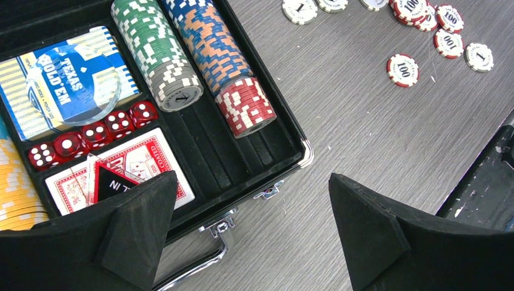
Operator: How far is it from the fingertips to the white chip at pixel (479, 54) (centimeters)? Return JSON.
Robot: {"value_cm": 34.9}
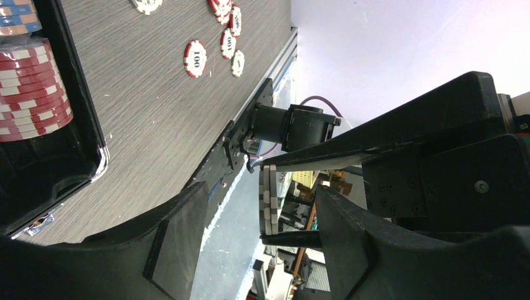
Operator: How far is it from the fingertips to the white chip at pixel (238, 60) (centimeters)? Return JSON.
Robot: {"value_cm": 29.5}
